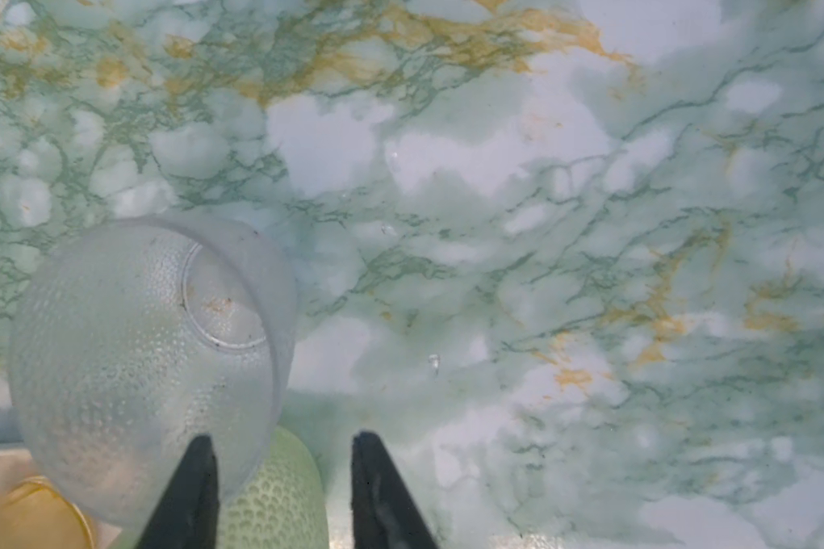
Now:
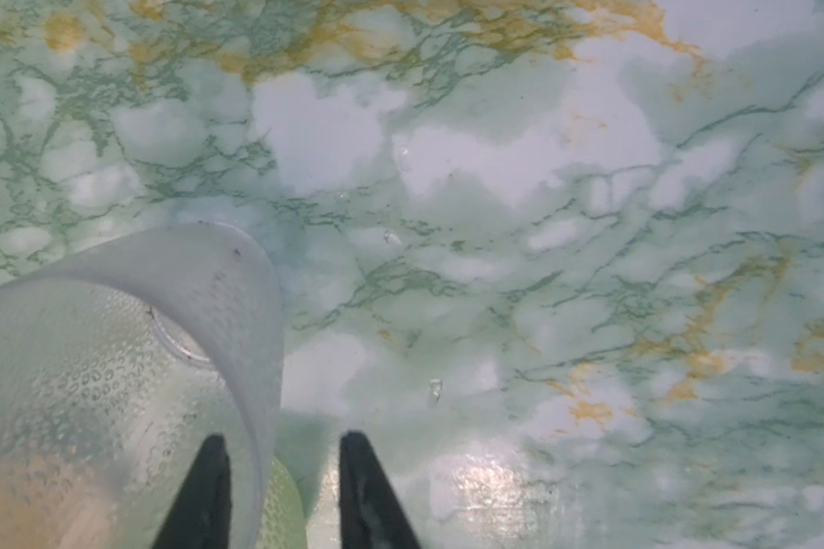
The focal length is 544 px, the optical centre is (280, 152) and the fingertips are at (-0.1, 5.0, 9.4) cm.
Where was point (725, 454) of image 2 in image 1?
[697, 411]
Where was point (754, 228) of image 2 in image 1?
[696, 204]
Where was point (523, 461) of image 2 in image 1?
[516, 428]
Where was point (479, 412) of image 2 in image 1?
[474, 384]
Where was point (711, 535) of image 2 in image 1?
[693, 490]
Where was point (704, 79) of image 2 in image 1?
[639, 81]
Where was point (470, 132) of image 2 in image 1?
[448, 136]
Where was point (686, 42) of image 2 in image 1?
[620, 52]
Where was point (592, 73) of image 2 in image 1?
[546, 81]
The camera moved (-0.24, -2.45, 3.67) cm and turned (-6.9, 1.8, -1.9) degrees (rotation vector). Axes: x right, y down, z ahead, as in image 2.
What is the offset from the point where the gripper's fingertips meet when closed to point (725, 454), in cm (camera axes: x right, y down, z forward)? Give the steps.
Match in image 1: (697, 411)
Lens distortion: small
Corrected for the turn = (697, 411) rotated by (6.9, -1.8, 1.9) degrees = (644, 342)
Shift in y = 342 - 454 = -112 px
Pixels from centre = 342 - 152 = 190 px
Depth = (focal length * move down - pixels from centre * move ahead) / shift = (544 * (-2.45) - 190 * 3.67) / (-112) = (-1332.8 - 697.3) / (-112) = -2030.1 / (-112) = 18.1 cm
Right of the camera ≈ 14.8 cm
Down from the camera ≈ 9.5 cm
Offset = (right, down, depth) - fingertips = (14.8, 9.5, 18.1) - (-0.1, 5.0, 9.4) = (14.9, 4.5, 8.7) cm
Between the fingers? no
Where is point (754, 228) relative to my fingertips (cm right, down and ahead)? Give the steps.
Match in image 1: (696, 204)
Lens distortion: small
Corrected for the turn = (696, 204) rotated by (6.9, -1.8, 1.9) degrees = (667, 151)
Shift in x = 667 - 754 = -87 px
Pixels from centre = 667 - 280 = 387 px
Depth = (focal length * move right - pixels from centre * move ahead) / shift = (544 * (-0.24) - 387 * 3.67) / (-87) = (-130.56 - 1420.29) / (-87) = -1550.85 / (-87) = 17.8 cm
Right of the camera = (x - centre x) * depth / focal length = (754 - 280) * 17.8 / 544 = 15.5 cm
Down from the camera = (y - centre y) * depth / focal length = (228 - 152) * 17.8 / 544 = 2.5 cm
Offset = (right, down, depth) - fingertips = (15.5, 2.5, 17.8) - (-0.1, 5.0, 9.4) = (15.6, -2.5, 8.4) cm
Between the fingers? no
